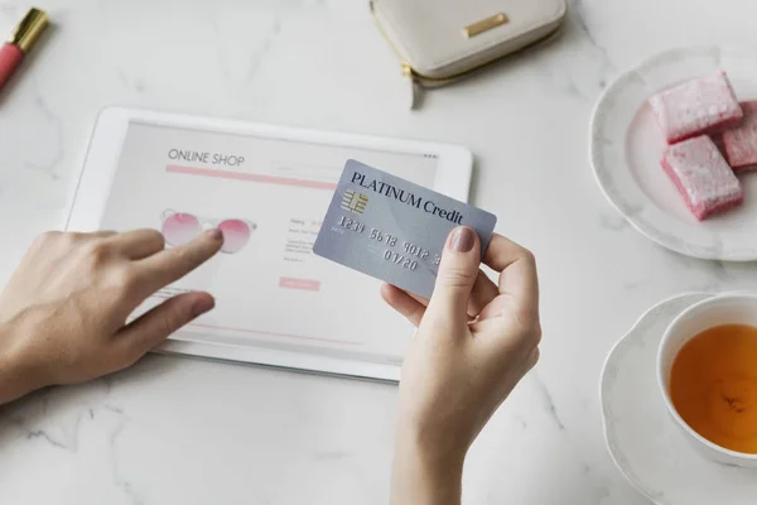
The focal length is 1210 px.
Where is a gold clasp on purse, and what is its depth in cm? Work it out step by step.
Location: (485, 24)
Edges: (464, 33), (506, 17)
Span in pixels = √((506 − 464)² + (33 − 17)²) = 45 px
Actual span ≈ 2.9 cm
Distance = focal length × actual span ÷ span in pixels = 1210 × 2.9 ÷ 45 = 78.0 cm
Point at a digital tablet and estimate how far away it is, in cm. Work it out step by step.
Location: (256, 232)
Edges: (90, 142), (411, 327)
Span in pixels = √((411 − 90)² + (327 − 142)²) = 370 px
Actual span ≈ 23.4 cm
Distance = focal length × actual span ÷ span in pixels = 1210 × 23.4 ÷ 370 = 76.5 cm
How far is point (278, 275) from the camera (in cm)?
74.5
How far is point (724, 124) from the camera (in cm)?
73.9
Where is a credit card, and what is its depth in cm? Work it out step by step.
Location: (394, 227)
Edges: (323, 219), (488, 241)
Span in pixels = √((488 − 323)² + (241 − 219)²) = 166 px
Actual span ≈ 9.0 cm
Distance = focal length × actual span ÷ span in pixels = 1210 × 9.0 ÷ 166 = 65.6 cm
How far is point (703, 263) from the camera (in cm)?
73.5
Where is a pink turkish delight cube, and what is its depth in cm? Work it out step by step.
Location: (697, 107)
Edges: (656, 116), (736, 99)
Span in pixels = √((736 − 656)² + (116 − 99)²) = 82 px
Actual span ≈ 5.0 cm
Distance = focal length × actual span ÷ span in pixels = 1210 × 5.0 ÷ 82 = 73.8 cm
